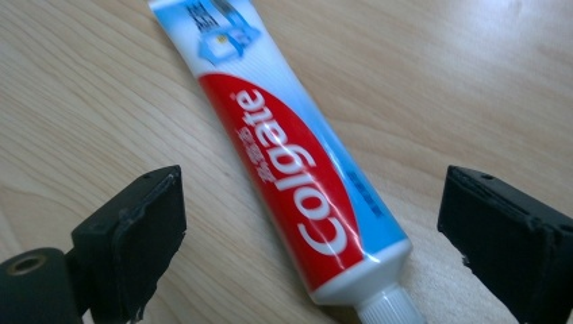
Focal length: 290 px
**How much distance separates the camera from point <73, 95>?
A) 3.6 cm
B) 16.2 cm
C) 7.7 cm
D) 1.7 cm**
B

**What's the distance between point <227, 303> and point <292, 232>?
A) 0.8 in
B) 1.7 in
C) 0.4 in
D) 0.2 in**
B

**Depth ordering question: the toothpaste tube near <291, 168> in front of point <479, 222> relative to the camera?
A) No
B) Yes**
A

